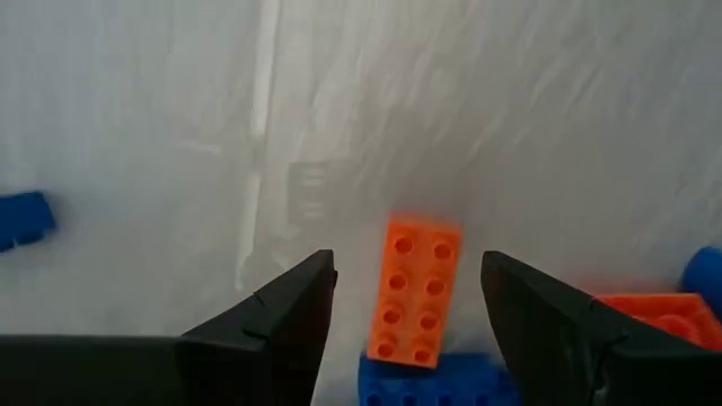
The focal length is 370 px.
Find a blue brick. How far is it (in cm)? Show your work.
Pixel: (26, 214)
Endpoints: (20, 194), (28, 242)
Span in the image = sqrt((28 - 20)**2 + (242 - 194)**2) = 49 px
True span ~ 2.3 cm
Depth = focal length * true span / span in the image = 370 * 2.3 / 49 = 17.4 cm
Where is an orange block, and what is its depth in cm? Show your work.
Pixel: (422, 247)
Endpoints: (403, 363), (427, 220)
Span in the image = sqrt((427 - 403)**2 + (363 - 220)**2) = 145 px
True span ~ 6.5 cm
Depth = focal length * true span / span in the image = 370 * 6.5 / 145 = 16.6 cm
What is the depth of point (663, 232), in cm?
16.8
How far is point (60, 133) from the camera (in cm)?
17.0
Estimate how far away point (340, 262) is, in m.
0.177
